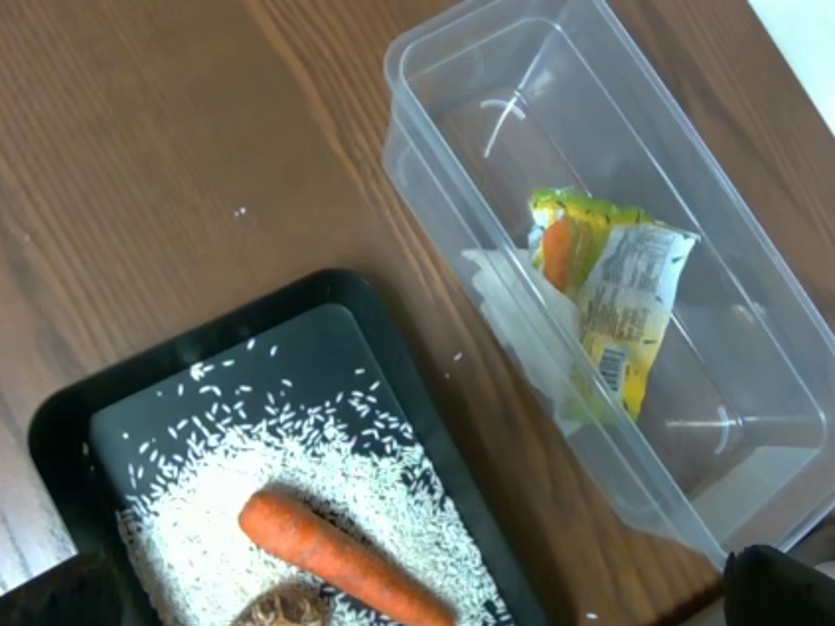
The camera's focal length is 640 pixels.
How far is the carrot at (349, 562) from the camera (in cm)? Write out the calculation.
Actual span ≈ 13.1 cm
Edge pixels: (246, 507), (453, 618)
Span in pixels = sqrt((453 - 246)^2 + (618 - 507)^2) = 235 px
Distance from the camera = focal length * actual span / span in pixels = 640 * 13.1 / 235 = 35.7 cm
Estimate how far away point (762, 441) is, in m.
0.41
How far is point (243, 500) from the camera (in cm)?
35.5
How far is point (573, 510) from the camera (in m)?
0.40
